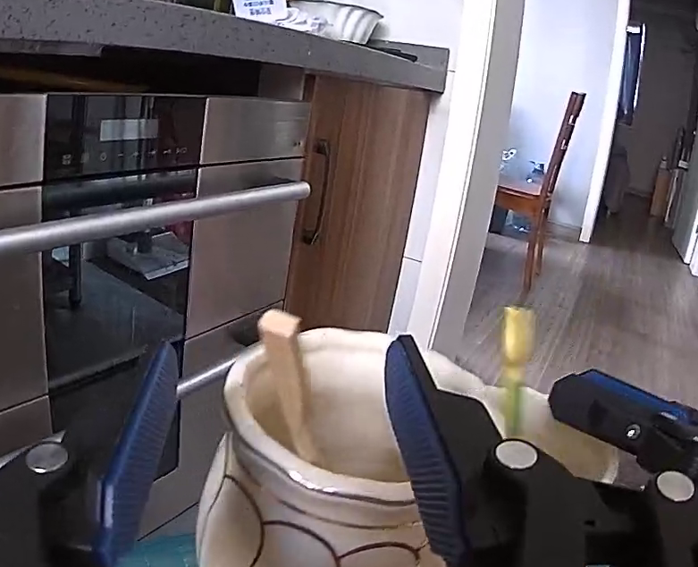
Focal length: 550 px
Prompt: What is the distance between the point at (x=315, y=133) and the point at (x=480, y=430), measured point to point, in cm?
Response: Approximately 68.6 cm.

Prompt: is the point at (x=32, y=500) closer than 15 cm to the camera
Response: Yes

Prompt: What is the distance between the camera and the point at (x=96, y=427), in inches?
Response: I'd say 3.4 in.

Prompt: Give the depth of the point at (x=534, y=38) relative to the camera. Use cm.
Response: Somewhere near 323.9 cm.

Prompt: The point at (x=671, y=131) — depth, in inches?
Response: 163.5 in from the camera.

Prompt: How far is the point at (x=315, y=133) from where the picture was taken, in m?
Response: It's roughly 0.738 m from the lens.

